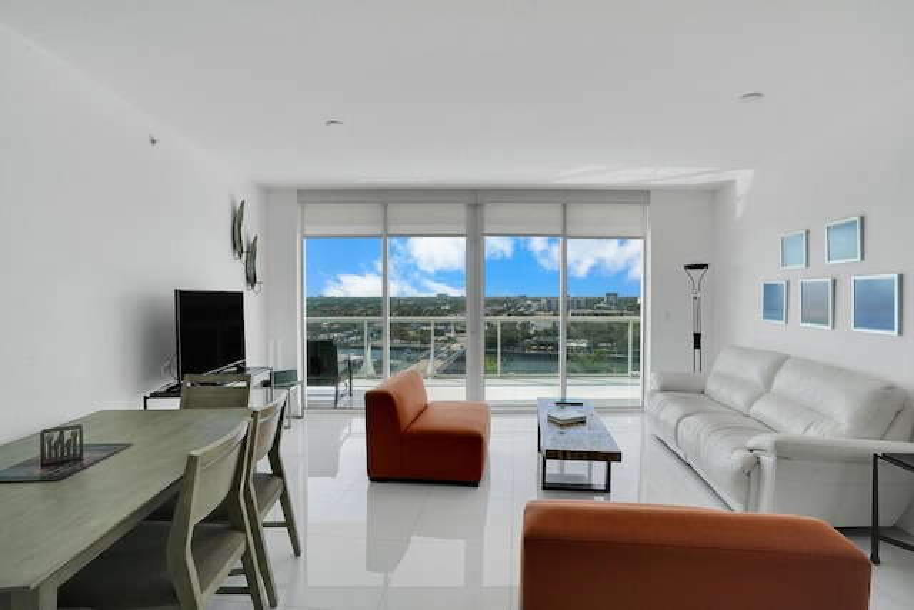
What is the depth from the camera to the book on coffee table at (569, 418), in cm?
390.2
